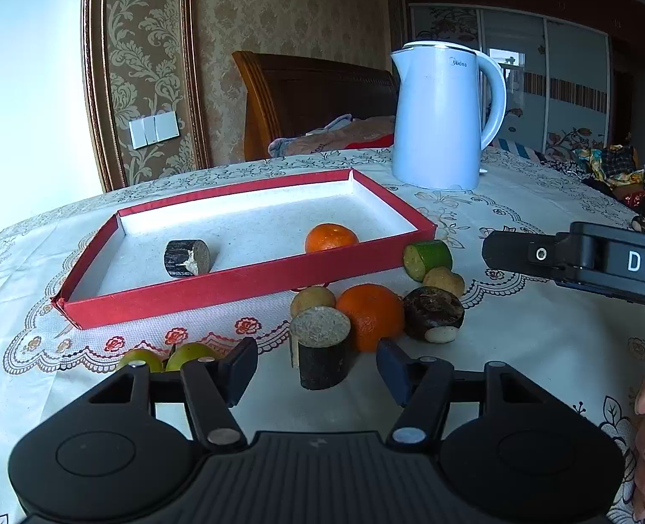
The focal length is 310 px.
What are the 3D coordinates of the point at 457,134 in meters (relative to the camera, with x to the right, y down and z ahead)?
(0.204, -0.192, 0.416)

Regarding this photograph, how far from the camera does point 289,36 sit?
1.298 metres

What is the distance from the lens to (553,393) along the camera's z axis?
0.142 m

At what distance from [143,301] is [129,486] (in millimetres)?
191

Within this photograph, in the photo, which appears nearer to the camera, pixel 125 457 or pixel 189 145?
pixel 125 457

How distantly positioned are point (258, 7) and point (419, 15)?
276.2 cm

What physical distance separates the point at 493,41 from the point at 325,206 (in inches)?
144.64

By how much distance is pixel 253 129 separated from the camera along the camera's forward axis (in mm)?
1185

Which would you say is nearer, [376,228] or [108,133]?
[376,228]

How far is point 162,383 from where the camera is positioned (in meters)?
0.083

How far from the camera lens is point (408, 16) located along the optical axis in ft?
8.853

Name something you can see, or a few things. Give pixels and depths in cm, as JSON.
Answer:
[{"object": "upright dark cane stub", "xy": [323, 352], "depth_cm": 15.3}]

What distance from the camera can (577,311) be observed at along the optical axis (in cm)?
19.8

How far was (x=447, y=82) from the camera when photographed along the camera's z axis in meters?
0.380

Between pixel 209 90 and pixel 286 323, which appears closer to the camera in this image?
pixel 286 323

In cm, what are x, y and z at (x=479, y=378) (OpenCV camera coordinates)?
(5.0, 3.6, 8.6)

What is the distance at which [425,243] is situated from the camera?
0.790 ft

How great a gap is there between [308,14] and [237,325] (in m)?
1.820
